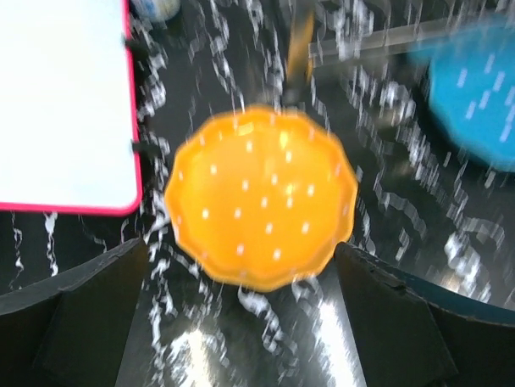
**Question:** Is the red-framed whiteboard at <54, 112> on the right-hand or left-hand side of the orange plate at <262, 191> in this picture?
**Answer:** left

**Question:** Getting the red-framed whiteboard at <54, 112> to the blue plate at <473, 63> means moving it which way on screen, right or left?
**Answer:** right

**Question:** To drag the red-framed whiteboard at <54, 112> across to the orange plate at <262, 191>, does it go up or down in the image?
**Answer:** down

